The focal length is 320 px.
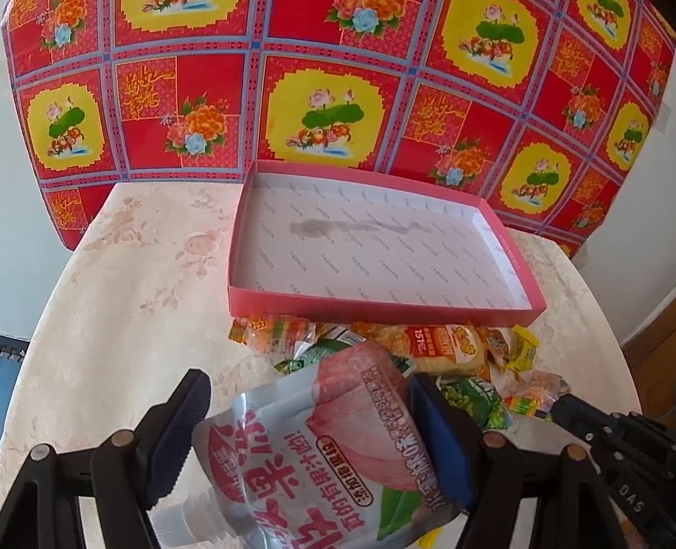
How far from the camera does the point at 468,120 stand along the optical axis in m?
0.296

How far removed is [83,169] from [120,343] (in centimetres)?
25.0

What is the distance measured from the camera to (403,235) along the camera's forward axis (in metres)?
0.315

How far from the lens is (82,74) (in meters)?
0.184

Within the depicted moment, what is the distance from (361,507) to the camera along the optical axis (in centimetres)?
6.7

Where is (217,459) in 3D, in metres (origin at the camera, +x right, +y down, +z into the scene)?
(-0.035, 0.056, 0.077)

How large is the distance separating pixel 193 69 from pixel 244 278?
8.08 inches

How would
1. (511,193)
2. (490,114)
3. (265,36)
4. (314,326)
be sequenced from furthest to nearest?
(511,193) > (490,114) > (265,36) > (314,326)

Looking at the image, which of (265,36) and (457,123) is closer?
(265,36)

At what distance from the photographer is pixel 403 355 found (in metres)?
0.198

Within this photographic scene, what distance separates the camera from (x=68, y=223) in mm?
304

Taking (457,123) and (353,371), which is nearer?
(353,371)

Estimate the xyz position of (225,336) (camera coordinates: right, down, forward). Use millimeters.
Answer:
(-75, 41, 198)

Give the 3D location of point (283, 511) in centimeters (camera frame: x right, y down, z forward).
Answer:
(-1.3, 6.3, 6.5)

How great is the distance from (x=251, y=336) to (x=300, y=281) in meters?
0.078

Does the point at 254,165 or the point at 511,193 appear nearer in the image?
the point at 254,165

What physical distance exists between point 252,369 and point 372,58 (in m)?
0.284

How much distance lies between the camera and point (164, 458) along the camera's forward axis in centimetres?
6.4

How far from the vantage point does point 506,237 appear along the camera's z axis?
12.49 inches

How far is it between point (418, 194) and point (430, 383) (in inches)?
11.49

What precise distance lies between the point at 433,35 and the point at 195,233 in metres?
0.294

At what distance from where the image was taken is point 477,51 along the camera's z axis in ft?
0.769

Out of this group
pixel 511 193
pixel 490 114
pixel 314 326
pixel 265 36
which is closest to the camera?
pixel 314 326
